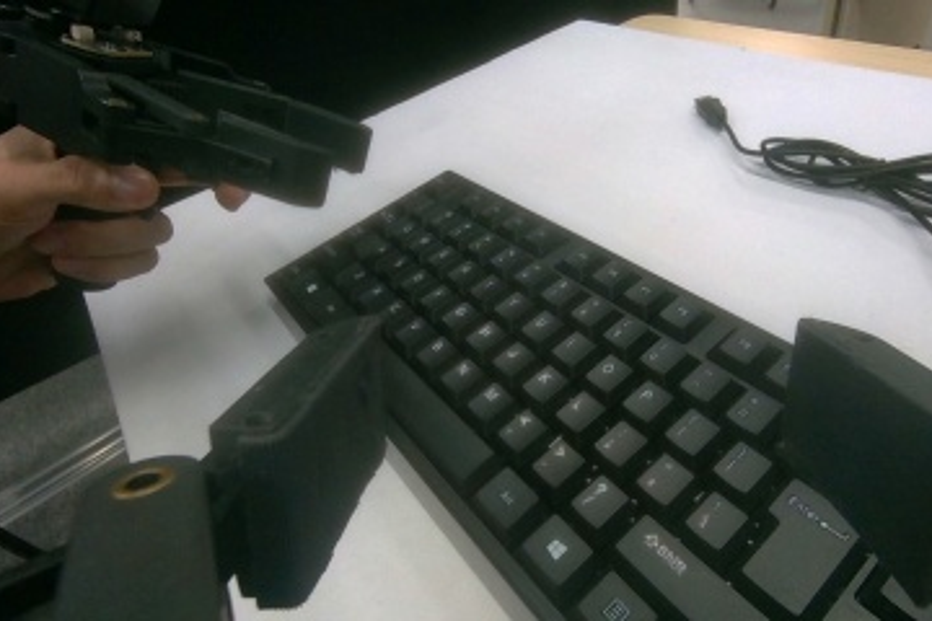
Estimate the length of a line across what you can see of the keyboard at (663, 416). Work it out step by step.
Physical span ≈ 12.3 cm
Edge pixels: (489, 557), (765, 334)
Span in the image = √((765 - 489)² + (557 - 334)²) = 355 px
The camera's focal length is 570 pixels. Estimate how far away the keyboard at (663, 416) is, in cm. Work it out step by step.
Distance from the camera = focal length × physical span / span in the image = 570 × 12.3 / 355 = 19.7 cm
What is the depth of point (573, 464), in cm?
18.3
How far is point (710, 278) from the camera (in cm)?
26.6
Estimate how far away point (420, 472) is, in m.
0.199
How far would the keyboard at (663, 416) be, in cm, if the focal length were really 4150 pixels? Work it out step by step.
Distance from the camera = focal length × physical span / span in the image = 4150 × 12.3 / 355 = 143.8 cm
